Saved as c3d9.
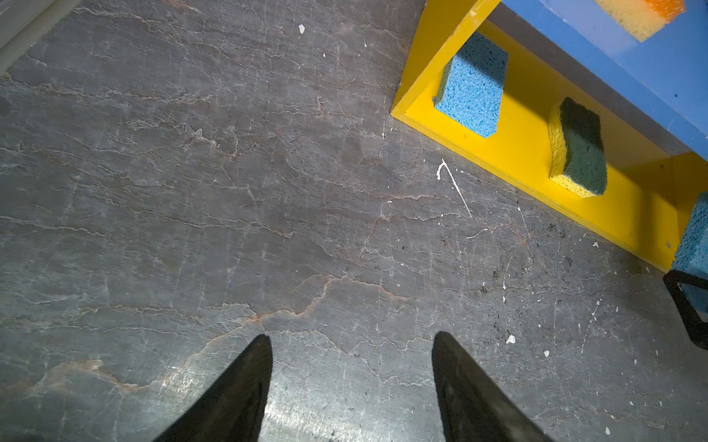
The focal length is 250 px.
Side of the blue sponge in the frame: right.
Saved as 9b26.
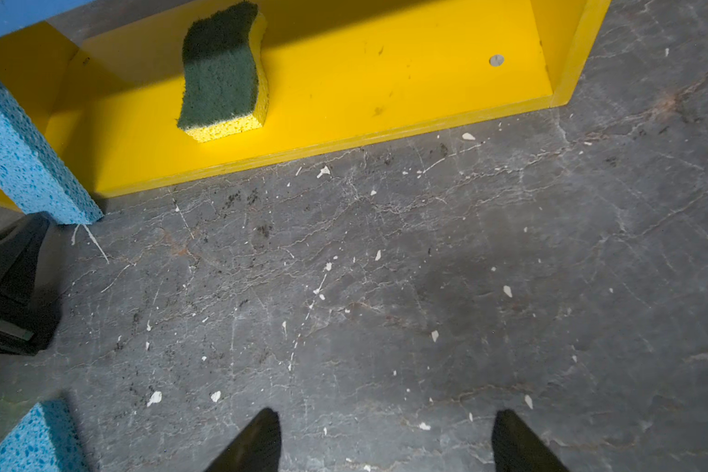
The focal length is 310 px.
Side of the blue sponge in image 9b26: left.
